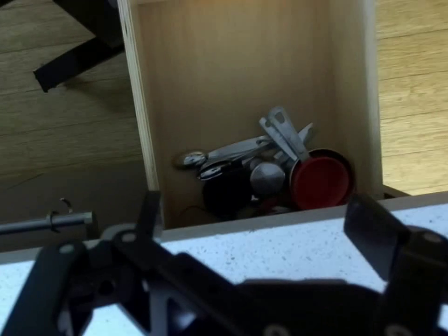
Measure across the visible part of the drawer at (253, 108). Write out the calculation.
Actual span ≈ 26.5 cm
Endpoints: (136, 114), (377, 103)
Apparent span = √((377 − 136)² + (114 − 103)²) = 241 px
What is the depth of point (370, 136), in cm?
38.6
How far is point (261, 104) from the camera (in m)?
0.458
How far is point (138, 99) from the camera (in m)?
0.371
